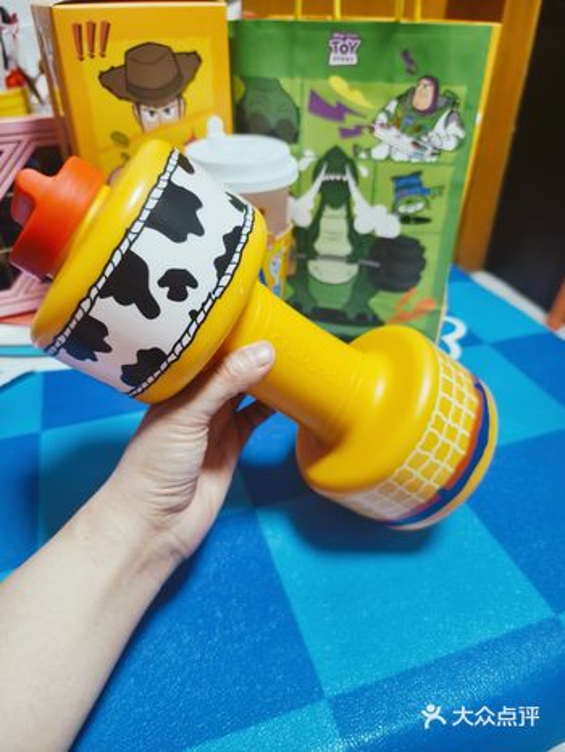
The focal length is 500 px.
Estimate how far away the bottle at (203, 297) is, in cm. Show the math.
Endpoints: (12, 203), (494, 452)
True size ~ 29.2 cm
Size in pixels = sqrt((494 - 12)**2 + (452 - 203)**2) = 543 px
Distance = focal length * true size / size in pixels = 500 * 29.2 / 543 = 26.9 cm
